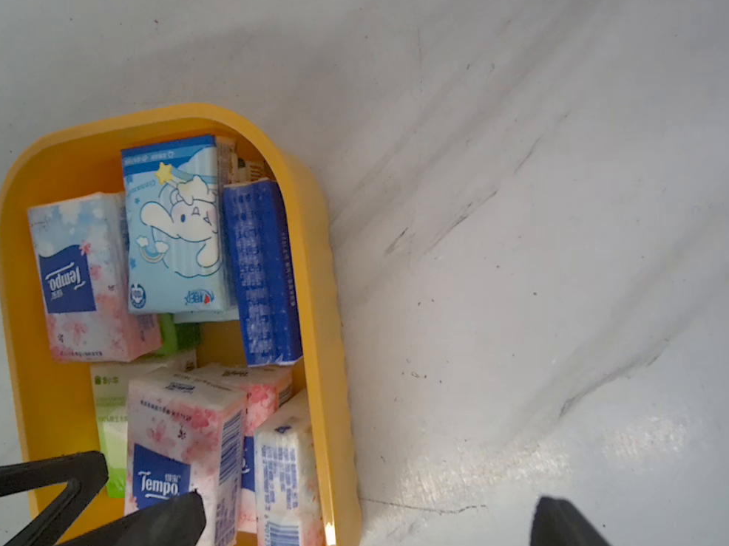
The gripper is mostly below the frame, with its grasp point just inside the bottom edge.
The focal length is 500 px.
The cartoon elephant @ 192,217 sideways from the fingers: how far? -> Left 7.6 centimeters.
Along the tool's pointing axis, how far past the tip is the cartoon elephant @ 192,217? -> Around 13.3 centimeters.
